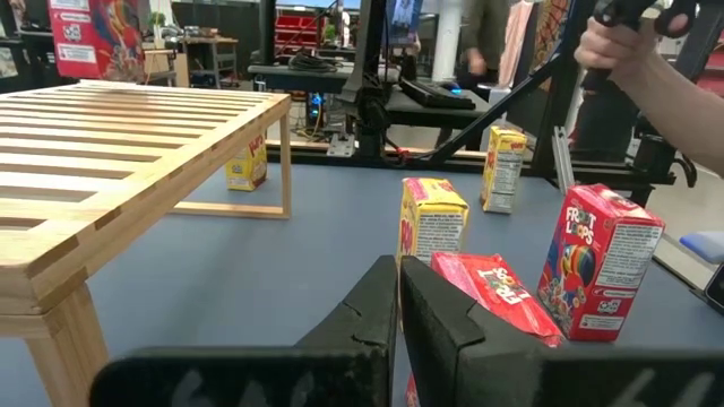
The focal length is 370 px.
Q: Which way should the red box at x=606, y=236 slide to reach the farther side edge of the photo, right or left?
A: left
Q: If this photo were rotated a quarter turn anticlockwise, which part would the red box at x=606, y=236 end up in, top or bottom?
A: top
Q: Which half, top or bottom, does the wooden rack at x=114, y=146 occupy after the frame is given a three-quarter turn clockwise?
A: bottom
